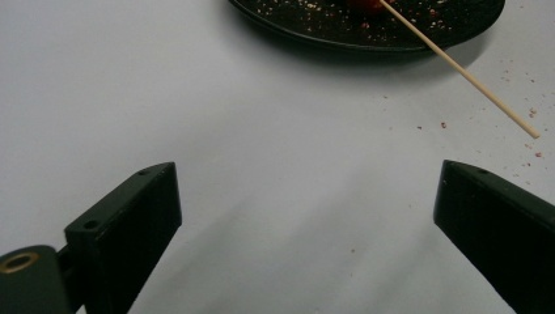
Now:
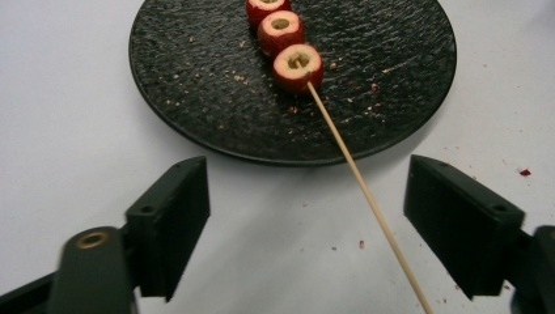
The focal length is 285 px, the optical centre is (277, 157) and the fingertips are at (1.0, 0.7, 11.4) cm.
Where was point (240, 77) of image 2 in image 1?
[312, 5]
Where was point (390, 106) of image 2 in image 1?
[452, 22]
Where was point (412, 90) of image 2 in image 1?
[470, 10]
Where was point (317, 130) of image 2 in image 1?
[392, 36]
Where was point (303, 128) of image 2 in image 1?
[379, 36]
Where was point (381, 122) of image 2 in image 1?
[448, 29]
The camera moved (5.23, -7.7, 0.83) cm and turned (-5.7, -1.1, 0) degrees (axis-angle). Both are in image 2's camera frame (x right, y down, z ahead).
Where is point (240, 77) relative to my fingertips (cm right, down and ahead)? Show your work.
Match in image 1: (312, 5)
Lens distortion: small
With the camera's turn undone = (312, 5) rotated by (5.7, 1.1, 0) degrees = (320, -34)
Disparity in y = -34 − 77 = -111 px
Pixels from centre = -34 − 157 = -191 px
Depth = (focal length × move down − pixels from centre × move ahead) / disparity = (285 × (-7.7) − (-191) × 0.83) / (-111) = (-2194.5 − (-158.53)) / (-111) = -2035.97 / (-111) = 18.3 cm
Right of the camera = (x − centre x) × depth / focal length = (240 − 277) × 18.3 / 285 = -2.4 cm
Down from the camera = (y − centre y) × depth / focal length = (77 − 157) × 18.3 / 285 = -5.1 cm
Offset = (right, down, depth) − fingertips = (-2.4, -5.1, 18.3) − (1.0, 0.7, 11.4) = (-3.4, -5.8, 6.9) cm
Between the fingers? no
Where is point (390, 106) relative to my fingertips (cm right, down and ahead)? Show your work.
Match in image 1: (452, 22)
Lens distortion: small
With the camera's turn undone = (452, 22) rotated by (5.7, 1.1, 0) degrees = (470, -17)
Disparity in y = -17 − 106 = -123 px
Pixels from centre = -17 − 157 = -174 px
Depth = (focal length × move down − pixels from centre × move ahead) / disparity = (285 × (-7.7) − (-174) × 0.83) / (-123) = (-2194.5 − (-144.42)) / (-123) = -2050.08 / (-123) = 16.7 cm
Right of the camera = (x − centre x) × depth / focal length = (390 − 277) × 16.7 / 285 = 6.6 cm
Down from the camera = (y − centre y) × depth / focal length = (106 − 157) × 16.7 / 285 = -3.0 cm
Offset = (right, down, depth) − fingertips = (6.6, -3.0, 16.7) − (1.0, 0.7, 11.4) = (5.6, -3.7, 5.3) cm
Between the fingers? no
